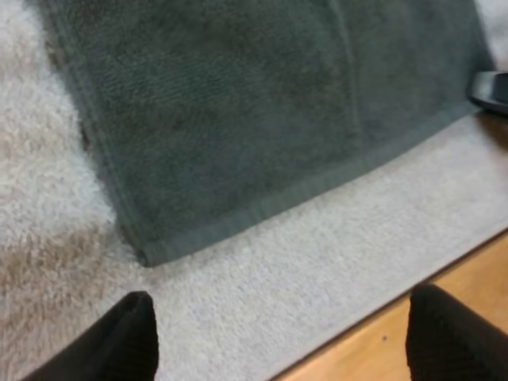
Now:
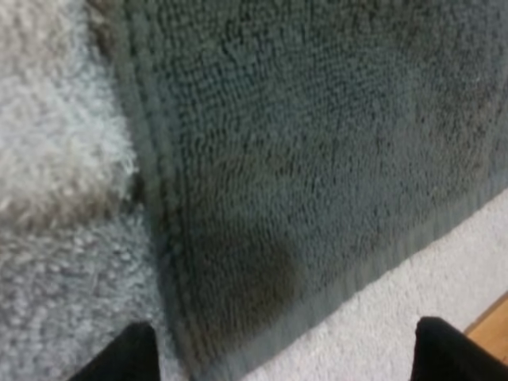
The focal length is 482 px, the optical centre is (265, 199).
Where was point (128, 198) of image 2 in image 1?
[73, 131]
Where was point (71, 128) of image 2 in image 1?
[38, 91]
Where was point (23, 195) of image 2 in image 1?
[16, 120]
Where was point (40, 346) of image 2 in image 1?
[31, 207]
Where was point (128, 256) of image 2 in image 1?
[78, 165]
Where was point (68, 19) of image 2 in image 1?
[33, 42]
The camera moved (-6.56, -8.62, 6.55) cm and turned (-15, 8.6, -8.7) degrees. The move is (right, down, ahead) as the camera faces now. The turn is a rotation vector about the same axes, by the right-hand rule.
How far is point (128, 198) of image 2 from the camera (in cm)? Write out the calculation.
Match in image 1: (73, 131)
Lens distortion: small
Corrected for the turn = (73, 131) rotated by (15, -8.6, 8.7) degrees = (-13, -58)
Shift in y = -58 - 198 = -256 px
Pixels from centre = -58 - 199 = -257 px
Depth = (focal length * move down - pixels from centre * move ahead) / shift = (482 * (-8.62) - (-257) * 6.55) / (-256) = (-4154.84 - (-1683.35)) / (-256) = -2471.49 / (-256) = 9.7 cm
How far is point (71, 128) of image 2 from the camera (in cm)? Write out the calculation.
Match in image 1: (38, 91)
Lens distortion: small
Corrected for the turn = (38, 91) rotated by (15, -8.6, 8.7) degrees = (-58, -120)
Shift in y = -120 - 128 = -248 px
Pixels from centre = -120 - 199 = -319 px
Depth = (focal length * move down - pixels from centre * move ahead) / shift = (482 * (-8.62) - (-319) * 6.55) / (-248) = (-4154.84 - (-2089.45)) / (-248) = -2065.39 / (-248) = 8.3 cm
